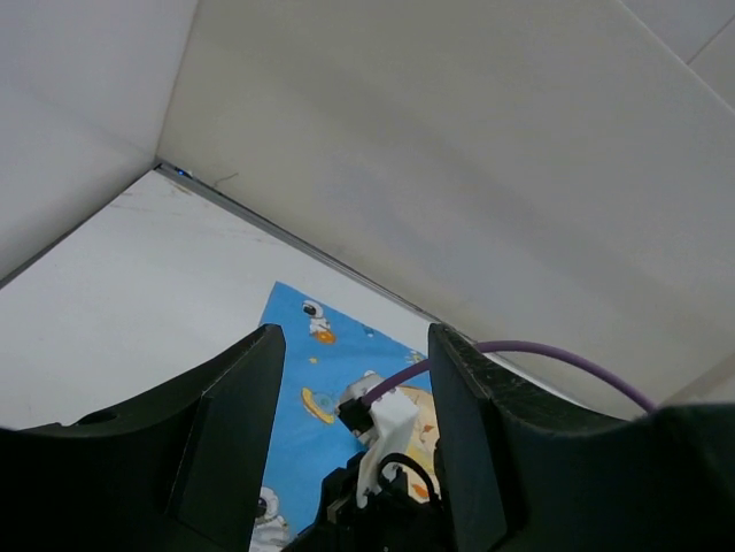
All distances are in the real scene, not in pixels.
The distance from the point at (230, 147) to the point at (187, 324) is 13 in.
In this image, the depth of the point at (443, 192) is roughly 30 in.
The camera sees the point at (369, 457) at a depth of 12 in.
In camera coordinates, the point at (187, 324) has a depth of 22 in.
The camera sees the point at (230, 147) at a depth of 29 in.
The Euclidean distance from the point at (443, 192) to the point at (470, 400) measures 27 in.
